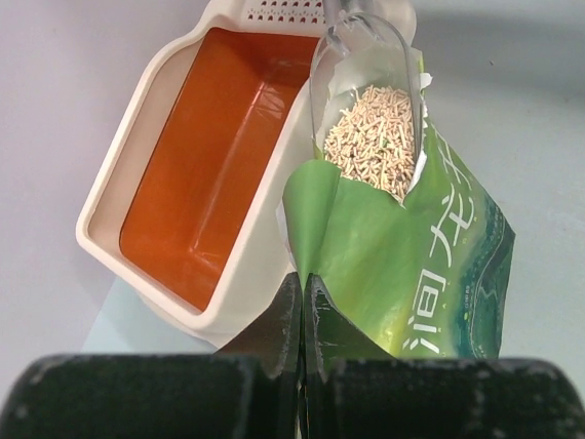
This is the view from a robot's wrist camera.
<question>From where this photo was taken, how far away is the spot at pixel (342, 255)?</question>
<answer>Around 16.3 centimetres.</answer>
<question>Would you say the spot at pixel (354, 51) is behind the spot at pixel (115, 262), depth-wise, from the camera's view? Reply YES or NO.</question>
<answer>NO.</answer>
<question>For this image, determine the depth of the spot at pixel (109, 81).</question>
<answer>Around 54.4 centimetres.</answer>
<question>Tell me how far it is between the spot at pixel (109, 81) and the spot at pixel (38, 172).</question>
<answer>Around 15.0 centimetres.</answer>
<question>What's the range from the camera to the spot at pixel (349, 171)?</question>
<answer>Around 19.7 centimetres.</answer>
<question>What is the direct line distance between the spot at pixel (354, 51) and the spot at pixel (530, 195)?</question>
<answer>Around 24.9 centimetres.</answer>
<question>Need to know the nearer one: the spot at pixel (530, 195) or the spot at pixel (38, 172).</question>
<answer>The spot at pixel (530, 195).</answer>
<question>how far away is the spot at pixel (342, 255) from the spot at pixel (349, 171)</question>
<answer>Around 5.2 centimetres.</answer>
